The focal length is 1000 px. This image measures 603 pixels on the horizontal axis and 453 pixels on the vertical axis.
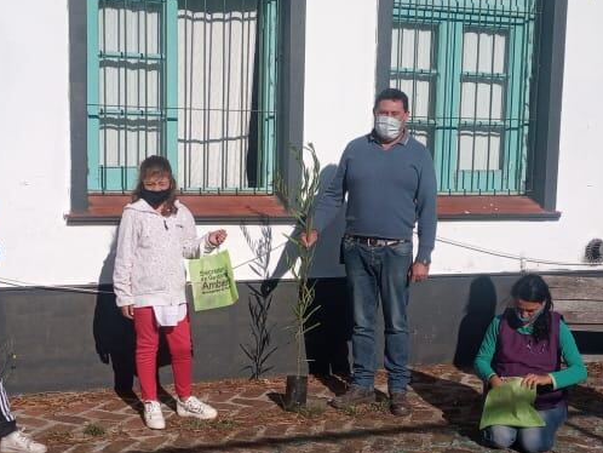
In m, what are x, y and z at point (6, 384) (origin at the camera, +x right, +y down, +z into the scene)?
(-1.96, 1.05, 6.54)

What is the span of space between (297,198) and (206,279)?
3.63 feet

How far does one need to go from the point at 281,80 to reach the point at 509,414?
2994 millimetres

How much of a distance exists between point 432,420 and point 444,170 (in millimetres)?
2494

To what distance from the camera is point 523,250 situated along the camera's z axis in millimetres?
8036

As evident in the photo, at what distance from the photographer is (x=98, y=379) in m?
6.80

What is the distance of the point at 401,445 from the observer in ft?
19.0

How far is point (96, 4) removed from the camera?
22.6 ft

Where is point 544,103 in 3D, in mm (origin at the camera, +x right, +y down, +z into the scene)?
(1924, -973, 8079)

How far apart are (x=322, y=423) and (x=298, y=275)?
1.11 m

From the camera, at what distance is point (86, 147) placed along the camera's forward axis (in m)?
6.68

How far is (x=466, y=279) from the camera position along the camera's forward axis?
783 centimetres

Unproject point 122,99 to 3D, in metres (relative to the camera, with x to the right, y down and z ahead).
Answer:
(-1.27, -0.90, 7.09)

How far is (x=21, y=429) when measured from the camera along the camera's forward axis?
5840 mm

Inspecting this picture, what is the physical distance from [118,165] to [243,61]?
1228 millimetres

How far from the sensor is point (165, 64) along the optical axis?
7186 millimetres

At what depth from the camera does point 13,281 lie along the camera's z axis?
21.3 ft
